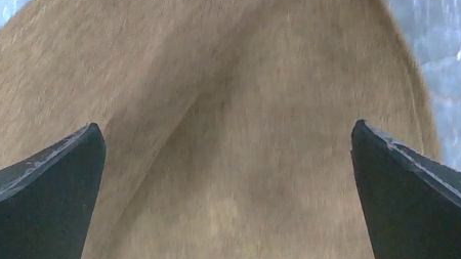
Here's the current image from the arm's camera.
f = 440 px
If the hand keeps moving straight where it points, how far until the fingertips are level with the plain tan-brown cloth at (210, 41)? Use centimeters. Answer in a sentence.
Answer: The plain tan-brown cloth at (210, 41) lies ahead of the gripper tips, along the gripper axis, by 5.6 centimeters.
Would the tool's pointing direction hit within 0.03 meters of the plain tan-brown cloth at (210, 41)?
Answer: yes
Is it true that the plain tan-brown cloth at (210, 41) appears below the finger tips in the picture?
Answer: No.
